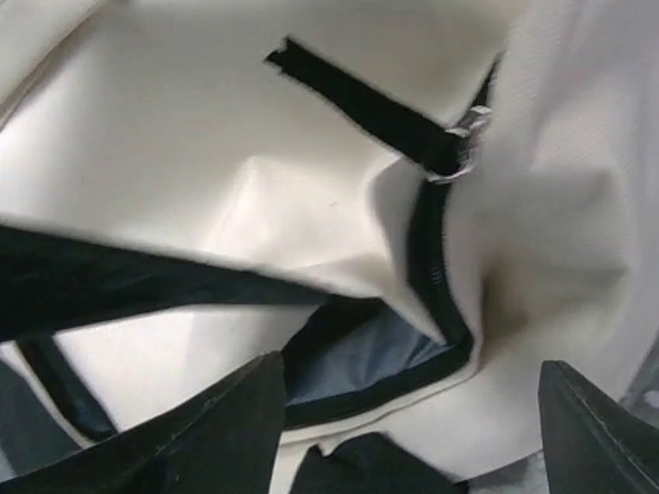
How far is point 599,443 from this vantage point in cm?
8.8

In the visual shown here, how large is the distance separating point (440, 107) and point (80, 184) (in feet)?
0.486

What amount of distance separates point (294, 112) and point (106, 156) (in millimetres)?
77

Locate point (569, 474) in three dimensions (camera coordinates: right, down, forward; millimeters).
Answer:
(39, 37, 103)

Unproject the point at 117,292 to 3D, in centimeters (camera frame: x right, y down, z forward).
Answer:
(-3.2, 0.7, 11.0)

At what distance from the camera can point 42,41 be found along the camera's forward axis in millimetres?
247

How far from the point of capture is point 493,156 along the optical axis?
141 millimetres

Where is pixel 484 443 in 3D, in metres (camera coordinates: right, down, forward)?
(0.049, 0.062, 0.204)

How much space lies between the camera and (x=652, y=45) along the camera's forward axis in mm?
152

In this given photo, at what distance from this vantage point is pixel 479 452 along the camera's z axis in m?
0.206

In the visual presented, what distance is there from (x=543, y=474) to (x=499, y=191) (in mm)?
128

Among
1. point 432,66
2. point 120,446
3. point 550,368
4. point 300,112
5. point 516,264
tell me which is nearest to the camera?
point 120,446

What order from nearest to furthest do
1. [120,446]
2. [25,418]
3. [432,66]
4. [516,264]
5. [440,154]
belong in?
1. [120,446]
2. [440,154]
3. [516,264]
4. [432,66]
5. [25,418]

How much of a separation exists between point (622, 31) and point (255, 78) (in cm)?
12.7

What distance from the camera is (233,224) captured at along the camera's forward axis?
0.267 meters

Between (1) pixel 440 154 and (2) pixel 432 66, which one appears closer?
(1) pixel 440 154

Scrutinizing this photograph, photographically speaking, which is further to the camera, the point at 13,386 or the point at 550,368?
the point at 13,386

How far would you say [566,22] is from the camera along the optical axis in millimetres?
137

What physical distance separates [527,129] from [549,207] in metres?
0.021

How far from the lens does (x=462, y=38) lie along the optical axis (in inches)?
7.40

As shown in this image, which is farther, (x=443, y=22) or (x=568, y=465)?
(x=443, y=22)

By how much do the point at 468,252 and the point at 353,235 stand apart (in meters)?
0.075

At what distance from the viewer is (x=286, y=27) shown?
21.3 centimetres
